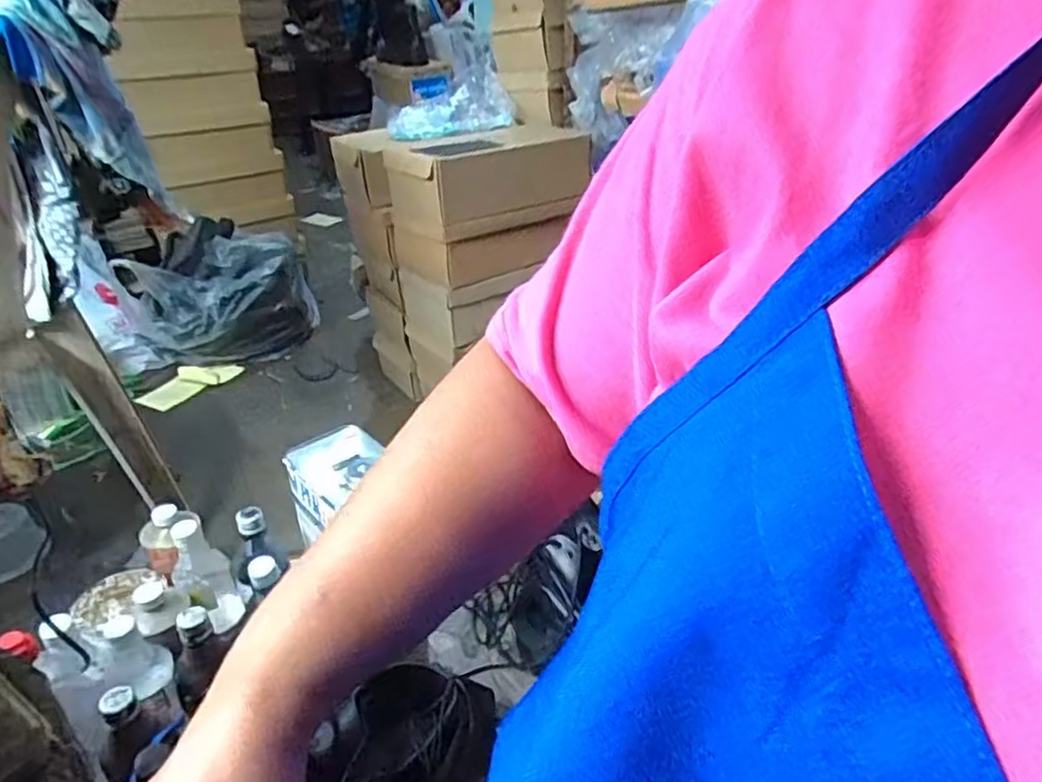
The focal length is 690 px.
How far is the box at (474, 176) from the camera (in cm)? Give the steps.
Opposite edges: (389, 195), (591, 168)
Physical size ≈ 35.4 cm
Size in the image = sqrt((591 - 389)^2 + (195 - 168)^2) = 204 px
Distance = focal length * physical size / size in the image = 690 * 35.4 / 204 = 119.7 cm
